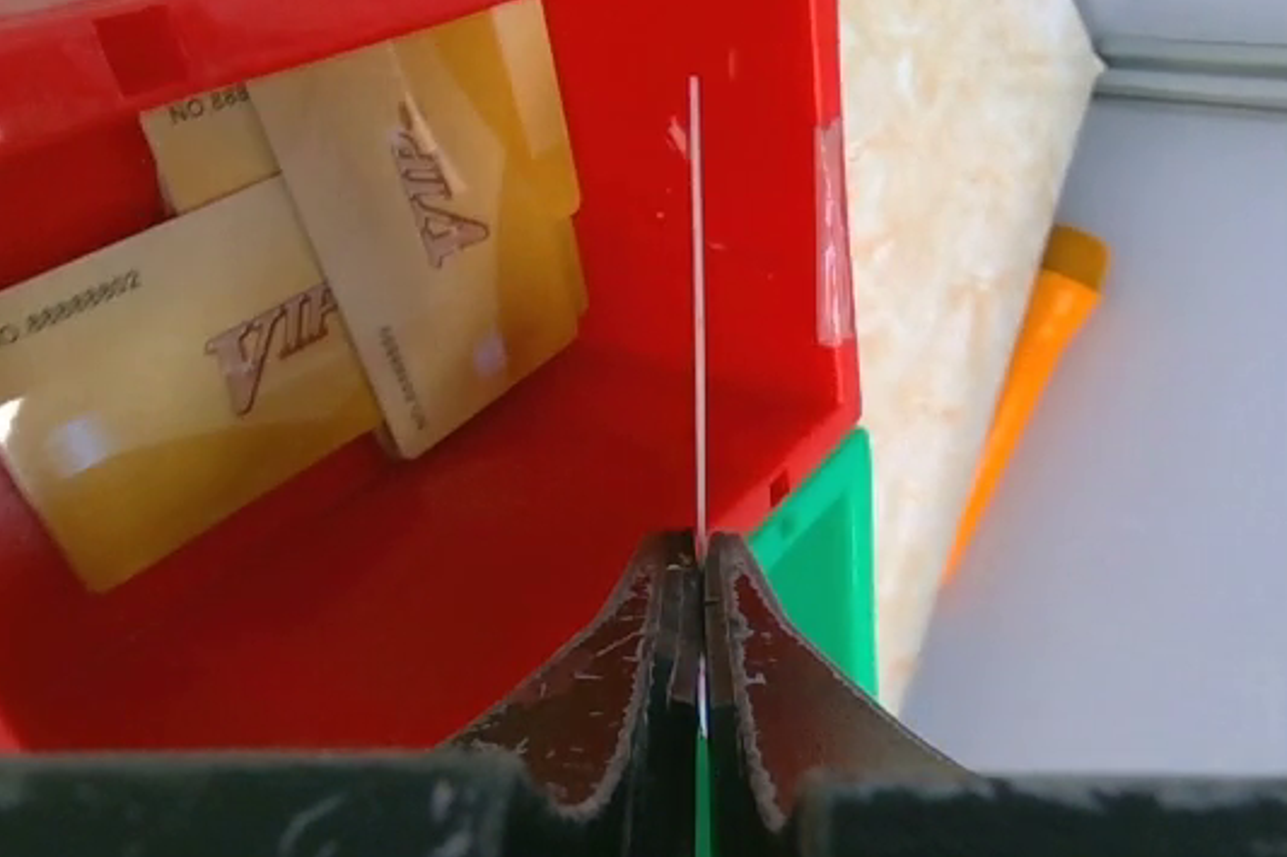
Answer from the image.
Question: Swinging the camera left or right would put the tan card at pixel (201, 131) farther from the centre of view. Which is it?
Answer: right

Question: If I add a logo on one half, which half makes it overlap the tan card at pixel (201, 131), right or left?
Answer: left

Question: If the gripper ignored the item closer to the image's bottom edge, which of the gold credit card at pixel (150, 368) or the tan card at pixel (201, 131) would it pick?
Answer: the tan card

